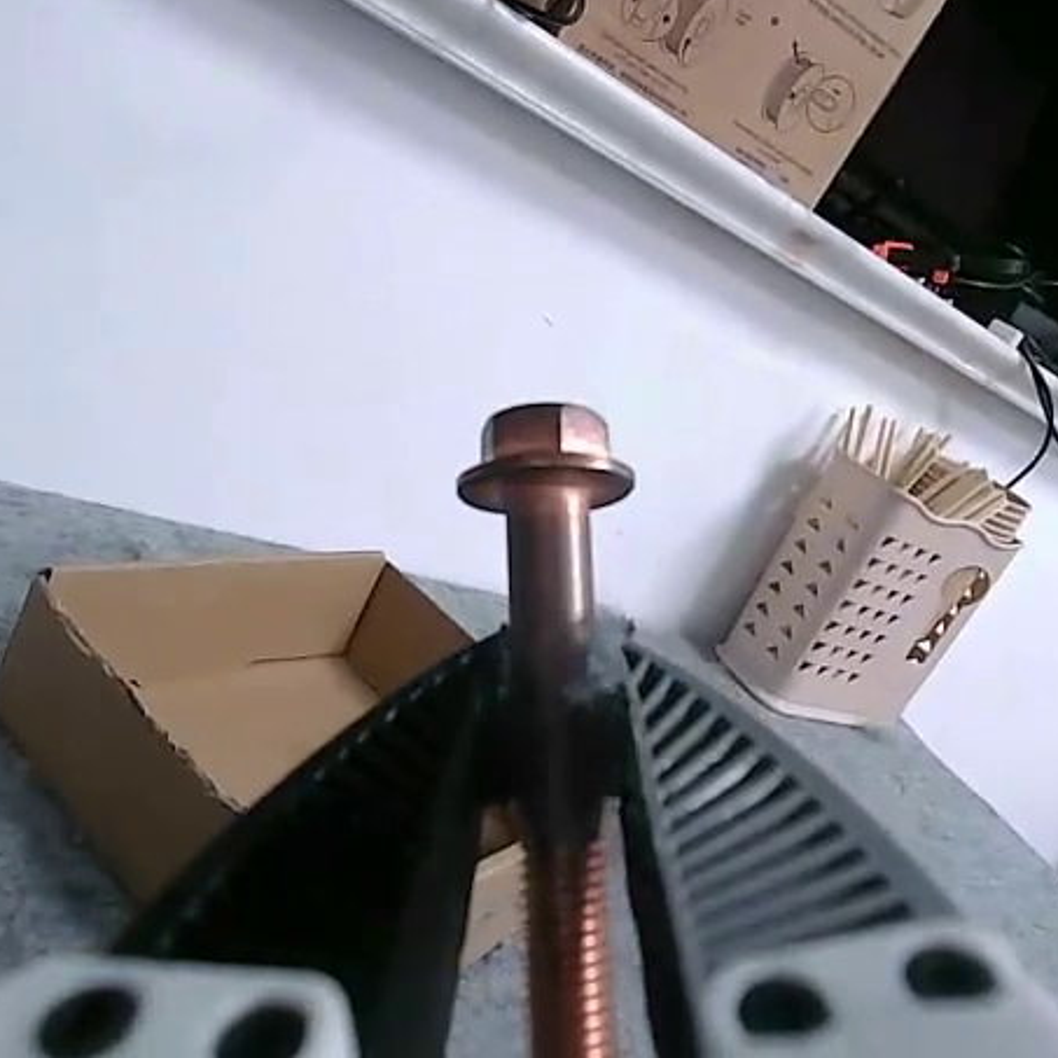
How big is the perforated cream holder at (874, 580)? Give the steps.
True span: about 15.1 cm
Edge pixels: (801, 715), (922, 504)
Apparent span = sqrt((922 - 801)^2 + (715 - 504)^2) = 243 px
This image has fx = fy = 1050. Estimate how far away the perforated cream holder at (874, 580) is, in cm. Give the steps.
Depth = focal length * true span / apparent span = 1050 * 15.1 / 243 = 65.2 cm
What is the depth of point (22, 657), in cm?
31.1
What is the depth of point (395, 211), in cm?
46.3
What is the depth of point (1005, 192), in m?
0.943
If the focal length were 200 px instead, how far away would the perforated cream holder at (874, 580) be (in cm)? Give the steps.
Depth = focal length * true span / apparent span = 200 * 15.1 / 243 = 12.4 cm
